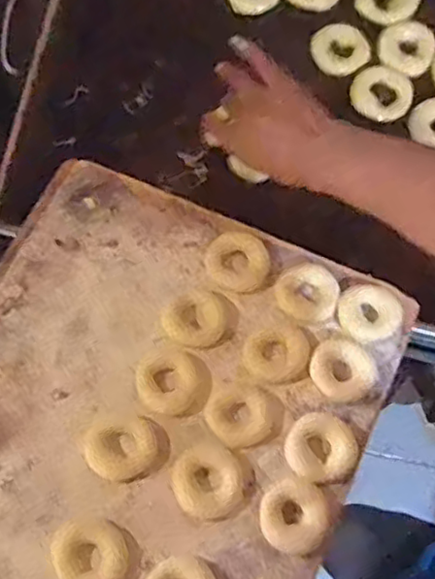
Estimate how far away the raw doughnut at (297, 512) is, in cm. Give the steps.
Endpoints: (296, 478), (296, 556)
Actual size ≈ 7.3 cm
Size in pixels = 556 - 478 = 78 px
Focal length ≈ 650 px
Distance = focal length * actual size / size in pixels = 650 * 7.3 / 78 = 60.8 cm
